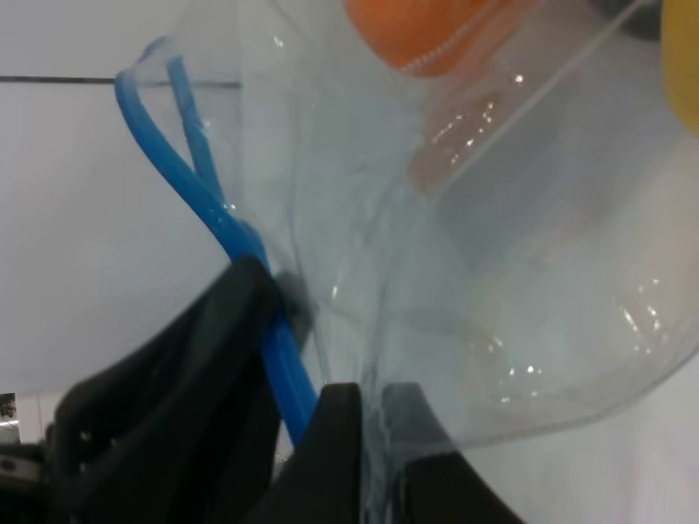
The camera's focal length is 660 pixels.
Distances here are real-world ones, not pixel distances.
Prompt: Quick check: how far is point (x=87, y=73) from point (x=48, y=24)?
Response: 5.7 cm

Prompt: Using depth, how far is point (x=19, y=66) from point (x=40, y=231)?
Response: 20.2 cm

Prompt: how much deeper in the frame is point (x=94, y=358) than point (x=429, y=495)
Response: 84.2 cm

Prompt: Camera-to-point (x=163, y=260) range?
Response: 84.1 cm

